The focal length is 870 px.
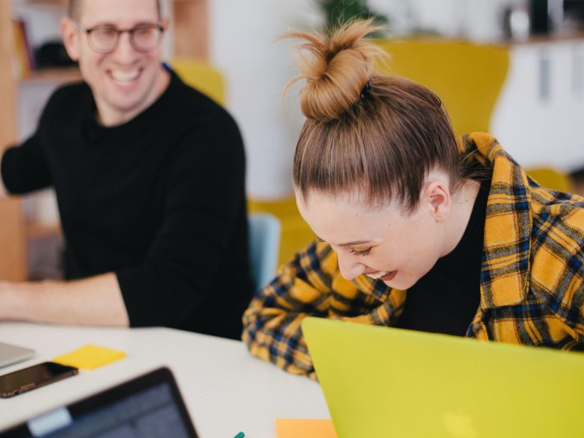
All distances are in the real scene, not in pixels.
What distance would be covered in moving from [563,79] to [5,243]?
4291 millimetres

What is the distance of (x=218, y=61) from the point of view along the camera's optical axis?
4.48 m

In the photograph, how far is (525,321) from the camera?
1187 millimetres

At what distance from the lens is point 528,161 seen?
6.04 metres

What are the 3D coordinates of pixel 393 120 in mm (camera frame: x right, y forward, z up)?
(131, 1120, 127)

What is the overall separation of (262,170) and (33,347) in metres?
3.32

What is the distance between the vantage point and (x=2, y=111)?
3.43 m

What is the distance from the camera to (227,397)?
1.30 meters

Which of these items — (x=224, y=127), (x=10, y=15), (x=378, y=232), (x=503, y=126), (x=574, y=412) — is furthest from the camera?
(x=503, y=126)

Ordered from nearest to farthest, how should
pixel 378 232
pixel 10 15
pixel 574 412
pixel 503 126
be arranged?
pixel 574 412
pixel 378 232
pixel 10 15
pixel 503 126

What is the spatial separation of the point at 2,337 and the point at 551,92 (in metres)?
5.26

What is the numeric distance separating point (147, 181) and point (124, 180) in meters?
0.06

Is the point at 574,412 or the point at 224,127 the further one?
the point at 224,127

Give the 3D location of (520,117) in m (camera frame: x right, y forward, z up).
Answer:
(1.55, 5.88, 0.69)

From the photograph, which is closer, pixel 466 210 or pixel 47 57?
pixel 466 210

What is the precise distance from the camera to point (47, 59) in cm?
363

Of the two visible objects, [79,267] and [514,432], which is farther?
[79,267]

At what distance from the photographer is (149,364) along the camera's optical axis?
4.69ft

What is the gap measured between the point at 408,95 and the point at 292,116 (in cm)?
28

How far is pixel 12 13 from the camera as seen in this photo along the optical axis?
339 centimetres

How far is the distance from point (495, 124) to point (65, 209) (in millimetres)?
3950

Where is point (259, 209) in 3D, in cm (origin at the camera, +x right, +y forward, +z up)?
(-13, 344, 4)

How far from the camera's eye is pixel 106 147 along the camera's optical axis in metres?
1.97
